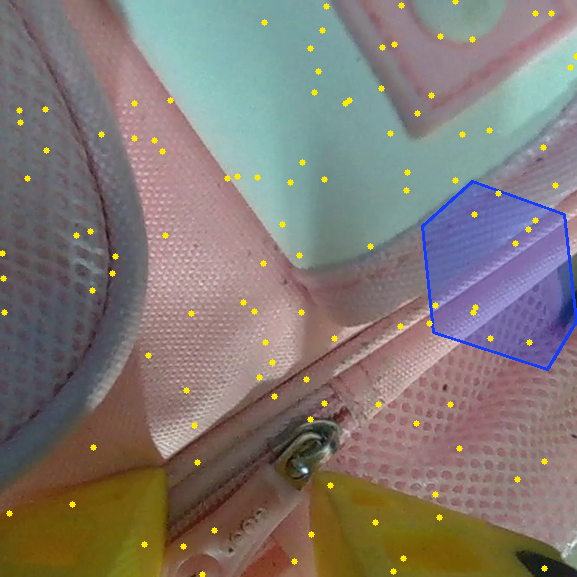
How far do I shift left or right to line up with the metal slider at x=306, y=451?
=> 0.013 m to the right, approximately.
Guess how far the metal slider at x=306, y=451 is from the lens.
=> Depth: 0.093 m.
